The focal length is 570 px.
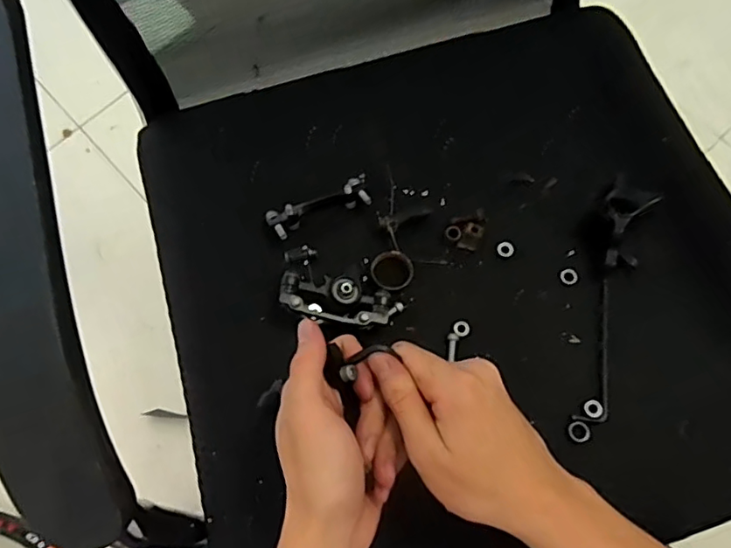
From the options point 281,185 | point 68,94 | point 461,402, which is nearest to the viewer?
point 461,402

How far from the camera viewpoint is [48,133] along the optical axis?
98.8 cm

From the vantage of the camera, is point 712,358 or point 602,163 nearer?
point 712,358

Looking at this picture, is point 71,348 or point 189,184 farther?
point 189,184

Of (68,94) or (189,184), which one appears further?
(68,94)

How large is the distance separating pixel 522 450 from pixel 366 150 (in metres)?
0.28

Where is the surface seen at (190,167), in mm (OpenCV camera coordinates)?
(-153, -93, 484)

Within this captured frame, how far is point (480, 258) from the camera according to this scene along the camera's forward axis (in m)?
0.46

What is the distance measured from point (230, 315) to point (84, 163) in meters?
0.69

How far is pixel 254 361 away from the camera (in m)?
0.42

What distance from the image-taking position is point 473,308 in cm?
44.5

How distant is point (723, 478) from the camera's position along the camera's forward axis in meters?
0.40

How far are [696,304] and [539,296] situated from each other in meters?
0.12

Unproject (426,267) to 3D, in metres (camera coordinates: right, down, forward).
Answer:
(0.048, -0.006, 0.454)

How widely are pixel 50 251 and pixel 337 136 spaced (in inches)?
11.71

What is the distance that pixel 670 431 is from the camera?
41.4 cm

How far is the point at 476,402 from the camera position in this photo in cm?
30.8

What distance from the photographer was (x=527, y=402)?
1.370 ft

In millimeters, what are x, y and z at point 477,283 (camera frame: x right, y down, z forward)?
(88, 7, 453)

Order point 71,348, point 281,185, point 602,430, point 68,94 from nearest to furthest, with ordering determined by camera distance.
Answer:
point 71,348 < point 602,430 < point 281,185 < point 68,94

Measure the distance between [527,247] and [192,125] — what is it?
30.8cm

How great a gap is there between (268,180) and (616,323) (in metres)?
0.29

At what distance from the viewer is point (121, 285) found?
2.991ft
